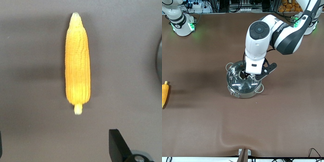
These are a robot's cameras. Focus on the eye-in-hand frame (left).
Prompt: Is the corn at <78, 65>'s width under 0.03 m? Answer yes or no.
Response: No

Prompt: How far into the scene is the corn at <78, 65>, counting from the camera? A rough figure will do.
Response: The corn at <78, 65> sits about 34 cm away.

